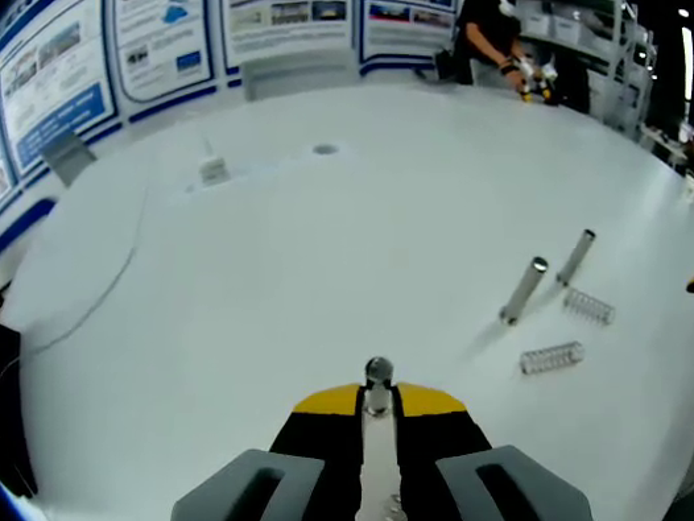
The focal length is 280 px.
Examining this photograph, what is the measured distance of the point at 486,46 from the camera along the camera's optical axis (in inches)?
33.38

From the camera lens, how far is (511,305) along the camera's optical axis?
168mm

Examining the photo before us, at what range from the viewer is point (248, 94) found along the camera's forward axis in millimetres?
771

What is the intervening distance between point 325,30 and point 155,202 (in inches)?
76.61

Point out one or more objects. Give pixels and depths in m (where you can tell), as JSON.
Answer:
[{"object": "metal pin", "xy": [378, 371], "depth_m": 0.108}, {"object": "person", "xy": [491, 9]}]

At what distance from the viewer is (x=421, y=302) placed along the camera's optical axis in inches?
7.76

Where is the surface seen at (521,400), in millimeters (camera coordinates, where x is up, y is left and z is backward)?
(-89, -107, -134)

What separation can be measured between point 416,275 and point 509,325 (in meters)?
0.084

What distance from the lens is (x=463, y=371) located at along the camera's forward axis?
15.5 cm

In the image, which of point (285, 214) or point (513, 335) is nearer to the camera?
point (513, 335)

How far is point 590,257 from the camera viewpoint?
21.5cm

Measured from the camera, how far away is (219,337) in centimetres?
18.3

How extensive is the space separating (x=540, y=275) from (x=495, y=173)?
25.9 centimetres

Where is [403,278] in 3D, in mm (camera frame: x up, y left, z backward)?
(-14, -44, -215)

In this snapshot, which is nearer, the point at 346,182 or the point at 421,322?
the point at 421,322

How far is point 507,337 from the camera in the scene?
0.169 metres

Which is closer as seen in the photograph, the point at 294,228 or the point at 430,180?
the point at 294,228

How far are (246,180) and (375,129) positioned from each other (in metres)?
0.257
